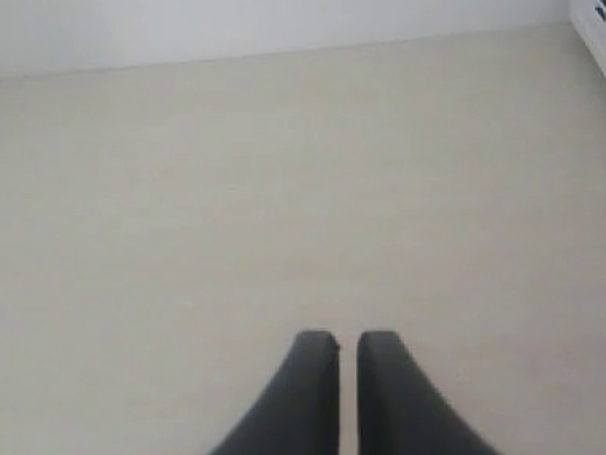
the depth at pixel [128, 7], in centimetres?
Depth: 64.4 cm.

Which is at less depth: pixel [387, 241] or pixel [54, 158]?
pixel [387, 241]

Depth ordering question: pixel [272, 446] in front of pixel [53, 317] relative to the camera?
yes

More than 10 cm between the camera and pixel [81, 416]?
yes

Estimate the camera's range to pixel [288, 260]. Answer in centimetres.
43.0 cm from the camera.

